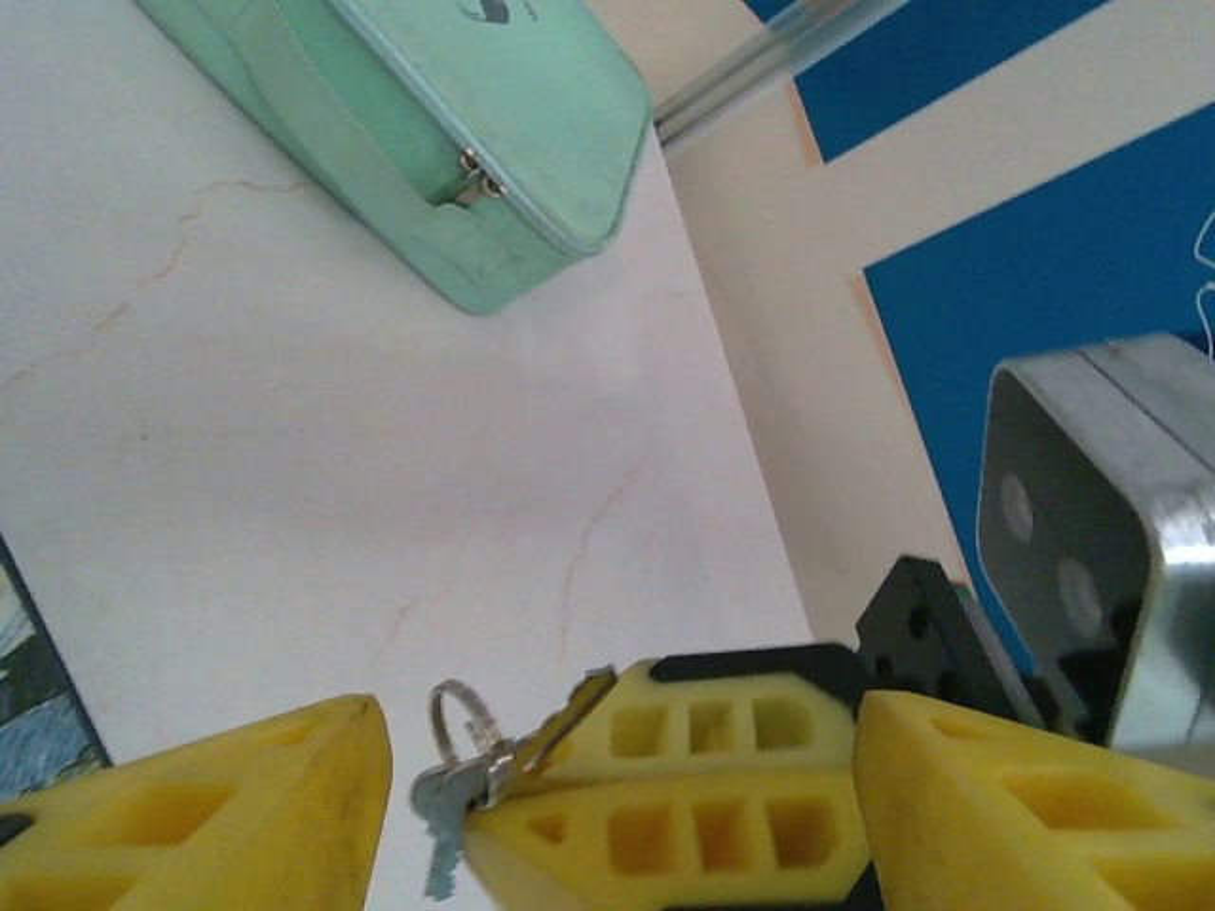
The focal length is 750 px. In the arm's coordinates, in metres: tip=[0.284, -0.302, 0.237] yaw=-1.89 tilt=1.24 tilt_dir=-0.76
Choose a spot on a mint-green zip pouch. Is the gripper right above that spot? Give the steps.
Mint-green zip pouch: pixel (437, 133)
Going straight down, the gripper lands at: (21, 847)
Offset right in the image ≈ 0.033 m
Offset up in the image ≈ 0.290 m
Image right, in the arm's axes = (cos(yaw), sin(yaw)) = (cos(-1.89), sin(-1.89)) = (-0.314, -0.949)
Image up, in the arm's axes = (-sin(yaw), cos(yaw)) = (0.949, -0.314)
Move = offset right × image right + offset up × image up = 0.033 × (-0.314, -0.949) + 0.290 × (0.949, -0.314) = (0.265, -0.122) m
New position = tip + move = (0.284, -0.302) + (0.265, -0.122) = (0.549, -0.424) m
Distance to move = √(0.265² + (-0.122)²) = 0.292 m
Lined up (within 0.02 m)? 0.292 ≥ 0.02, so no
